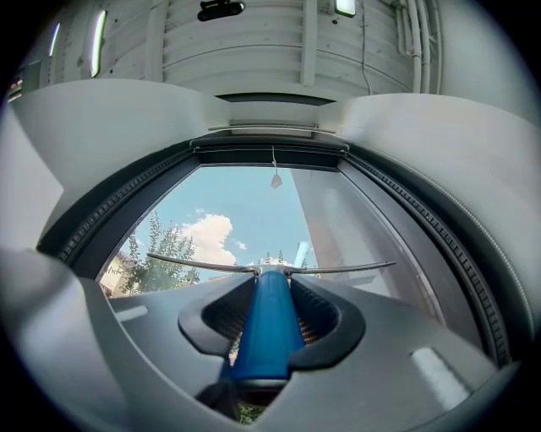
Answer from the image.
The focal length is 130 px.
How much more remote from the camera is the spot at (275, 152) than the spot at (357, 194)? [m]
roughly 0.083 meters

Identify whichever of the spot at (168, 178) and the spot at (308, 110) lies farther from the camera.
the spot at (308, 110)

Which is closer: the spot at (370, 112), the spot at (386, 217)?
the spot at (386, 217)

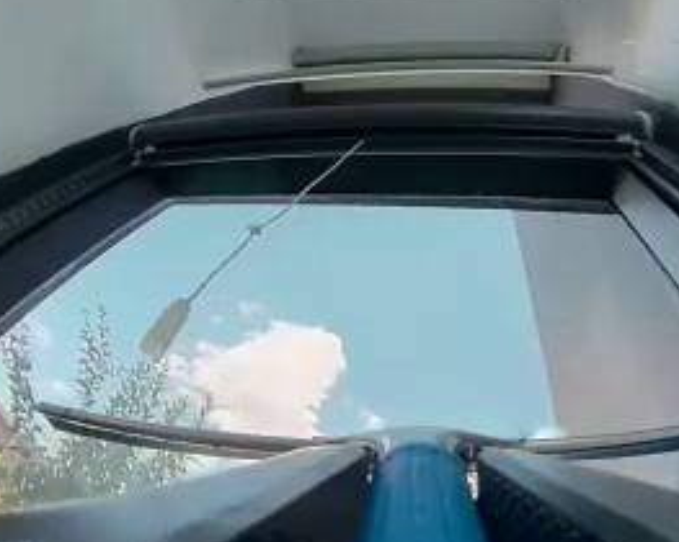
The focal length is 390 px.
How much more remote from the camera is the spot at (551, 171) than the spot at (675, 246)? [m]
roughly 0.142 meters

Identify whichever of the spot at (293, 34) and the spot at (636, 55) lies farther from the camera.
the spot at (293, 34)

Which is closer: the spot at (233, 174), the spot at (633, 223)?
the spot at (633, 223)

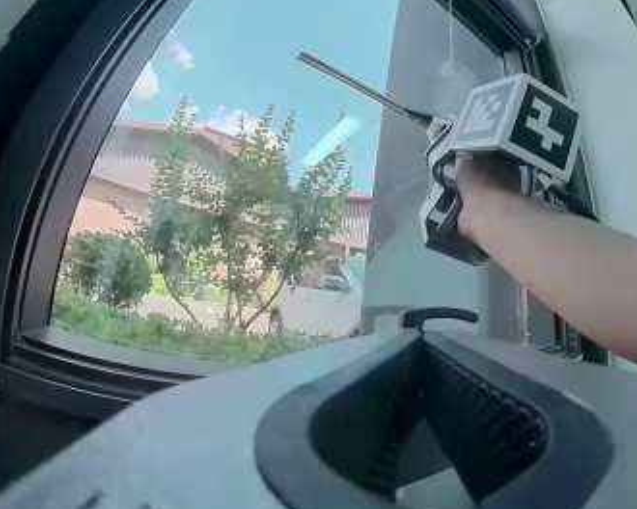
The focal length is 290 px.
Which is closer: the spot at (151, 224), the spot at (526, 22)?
the spot at (151, 224)

